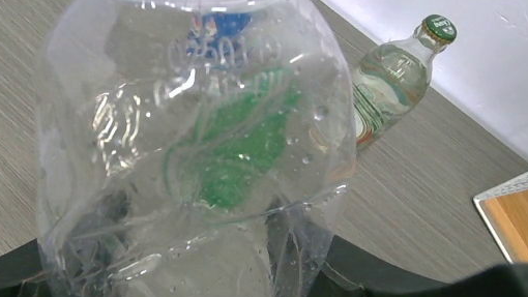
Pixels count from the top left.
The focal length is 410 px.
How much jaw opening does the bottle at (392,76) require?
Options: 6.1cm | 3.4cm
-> 6.1cm
